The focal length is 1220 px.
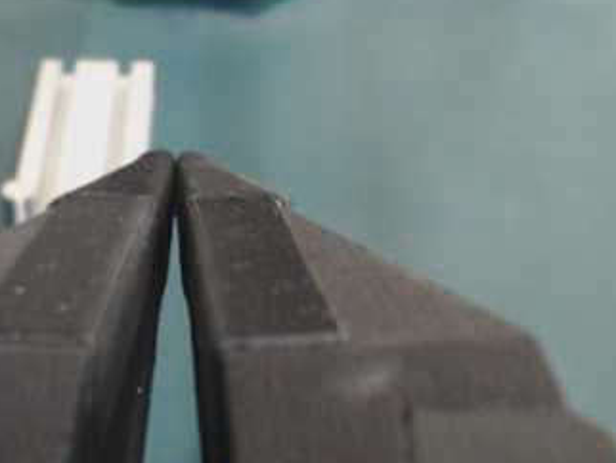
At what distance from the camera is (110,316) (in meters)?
0.111

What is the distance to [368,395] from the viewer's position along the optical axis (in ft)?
0.302

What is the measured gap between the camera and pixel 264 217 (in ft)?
0.429

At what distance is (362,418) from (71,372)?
2.4 cm

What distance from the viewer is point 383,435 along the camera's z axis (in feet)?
0.300

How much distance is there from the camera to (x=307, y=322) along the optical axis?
10.2 cm

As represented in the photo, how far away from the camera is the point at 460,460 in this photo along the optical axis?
0.085m

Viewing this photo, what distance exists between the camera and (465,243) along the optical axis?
0.517 m

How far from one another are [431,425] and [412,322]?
13 millimetres

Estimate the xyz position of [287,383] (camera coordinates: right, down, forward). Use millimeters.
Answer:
(-2, 11, 93)

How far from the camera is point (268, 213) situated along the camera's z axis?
13.2cm

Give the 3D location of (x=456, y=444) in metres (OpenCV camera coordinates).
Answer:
(0.010, 0.015, 0.087)

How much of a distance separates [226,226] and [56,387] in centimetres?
3.6

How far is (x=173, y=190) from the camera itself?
0.155 metres

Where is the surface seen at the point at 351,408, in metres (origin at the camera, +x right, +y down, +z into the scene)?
(0.003, 0.013, 0.091)
